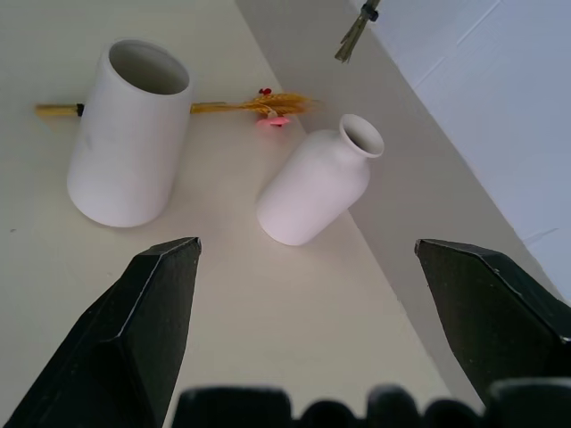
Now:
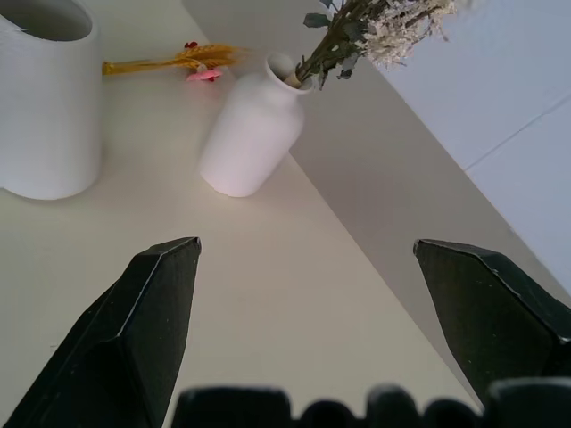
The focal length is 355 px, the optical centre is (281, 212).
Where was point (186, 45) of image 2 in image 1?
[260, 91]
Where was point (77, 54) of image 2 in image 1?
[171, 106]
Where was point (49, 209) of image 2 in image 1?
[116, 235]
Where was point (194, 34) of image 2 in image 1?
[268, 79]
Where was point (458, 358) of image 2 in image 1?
on the gripper
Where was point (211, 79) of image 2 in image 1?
[280, 125]
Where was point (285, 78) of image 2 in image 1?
[357, 141]
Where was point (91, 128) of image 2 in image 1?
[168, 168]
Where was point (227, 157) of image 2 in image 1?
[287, 206]
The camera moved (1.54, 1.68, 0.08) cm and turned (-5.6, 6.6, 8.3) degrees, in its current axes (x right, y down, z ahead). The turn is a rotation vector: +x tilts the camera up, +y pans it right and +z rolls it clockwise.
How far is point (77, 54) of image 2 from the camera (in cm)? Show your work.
Same point in image 1: (171, 106)
Lens distortion: small
Corrected for the turn = (171, 106) rotated by (5.6, -6.6, -8.3) degrees = (101, 83)
Disparity in y = 83 - 54 = 29 px
Pixels from centre = 83 - 212 = -129 px
Depth = (focal length · move down - pixels from centre · move ahead) / disparity = (355 · 1.68 - (-129) · 0.08) / 29 = (596.4 - (-10.32)) / 29 = 606.72 / 29 = 20.9 cm
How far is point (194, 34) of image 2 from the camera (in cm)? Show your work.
Same point in image 1: (268, 79)
Lens distortion: small
Corrected for the turn = (268, 79) rotated by (5.6, -6.6, -8.3) degrees = (202, 42)
Disparity in x = 202 - 194 = 8 px, too small to triangulate
Depth ≈ 52.0 cm
